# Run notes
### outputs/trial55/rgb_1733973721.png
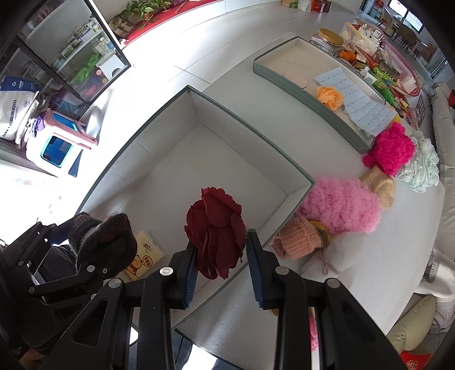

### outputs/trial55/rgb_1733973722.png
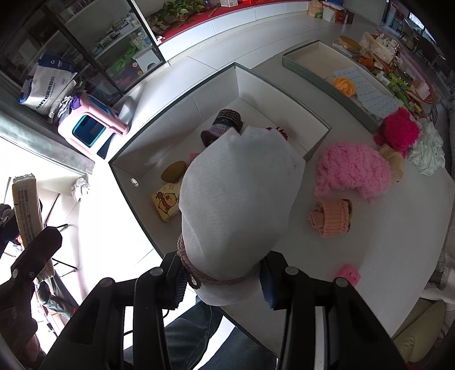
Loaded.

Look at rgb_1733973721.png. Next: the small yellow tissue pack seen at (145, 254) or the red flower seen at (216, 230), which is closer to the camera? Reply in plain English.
The nearer to the camera, of the small yellow tissue pack seen at (145, 254) and the red flower seen at (216, 230), is the red flower.

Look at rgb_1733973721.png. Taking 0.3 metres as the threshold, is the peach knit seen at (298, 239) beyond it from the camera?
No

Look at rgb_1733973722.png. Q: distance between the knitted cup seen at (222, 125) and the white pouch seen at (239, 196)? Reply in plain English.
The vector from the knitted cup seen at (222, 125) to the white pouch seen at (239, 196) has a length of 0.245 metres.

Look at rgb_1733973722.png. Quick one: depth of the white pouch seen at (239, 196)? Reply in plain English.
Looking through the camera, the white pouch seen at (239, 196) is about 0.057 metres away.

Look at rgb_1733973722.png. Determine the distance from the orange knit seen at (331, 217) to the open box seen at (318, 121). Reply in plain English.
The 3D distance between the orange knit seen at (331, 217) and the open box seen at (318, 121) comes to 0.139 metres.

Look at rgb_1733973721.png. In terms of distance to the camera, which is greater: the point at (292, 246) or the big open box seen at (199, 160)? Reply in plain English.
Comparing the big open box seen at (199, 160) and the point at (292, 246), the more distant object is the big open box seen at (199, 160).

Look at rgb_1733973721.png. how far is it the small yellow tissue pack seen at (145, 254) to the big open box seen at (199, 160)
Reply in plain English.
Going straight from the small yellow tissue pack seen at (145, 254) to the big open box seen at (199, 160) covers 0.175 metres.

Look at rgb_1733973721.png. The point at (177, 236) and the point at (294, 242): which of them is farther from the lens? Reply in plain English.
Comparing how far the point at (177, 236) and the point at (294, 242) are from the camera, the farther is the point at (177, 236).

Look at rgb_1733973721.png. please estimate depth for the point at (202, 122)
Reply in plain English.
From where the picture was taken, the point at (202, 122) is about 0.286 metres away.

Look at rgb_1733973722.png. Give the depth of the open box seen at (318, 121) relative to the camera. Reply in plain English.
The estimated depth of the open box seen at (318, 121) from the camera is 0.204 metres.

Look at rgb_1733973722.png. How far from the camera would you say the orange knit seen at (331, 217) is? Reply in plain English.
From where the picture was taken, the orange knit seen at (331, 217) is about 0.217 metres away.

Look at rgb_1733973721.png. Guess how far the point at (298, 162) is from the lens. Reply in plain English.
The point at (298, 162) appears at a camera distance of 0.270 metres.

